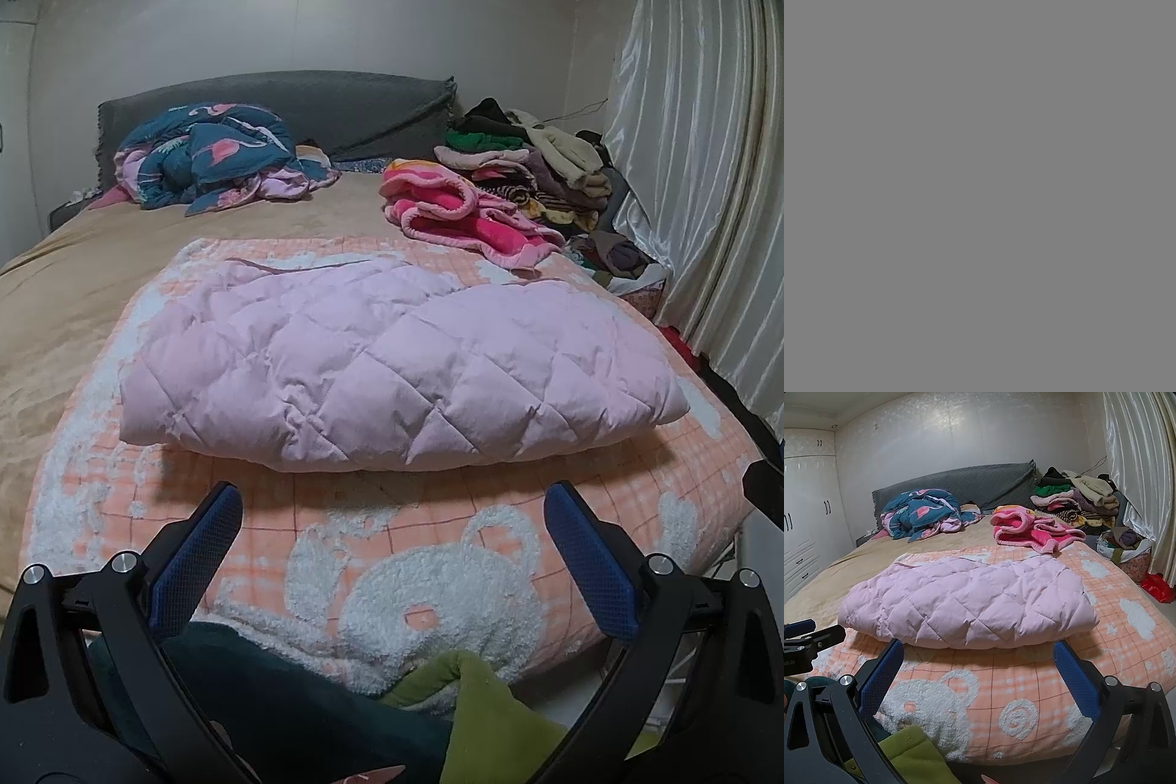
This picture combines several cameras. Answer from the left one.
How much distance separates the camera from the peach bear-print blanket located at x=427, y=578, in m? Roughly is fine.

0.27 m

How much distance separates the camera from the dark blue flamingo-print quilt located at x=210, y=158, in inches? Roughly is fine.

39 in

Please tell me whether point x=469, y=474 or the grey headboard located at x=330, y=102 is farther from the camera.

the grey headboard located at x=330, y=102

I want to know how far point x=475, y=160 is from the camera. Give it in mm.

1572 mm

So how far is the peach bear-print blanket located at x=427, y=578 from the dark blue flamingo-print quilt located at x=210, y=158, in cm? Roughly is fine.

139 cm

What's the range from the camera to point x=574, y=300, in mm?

449 mm

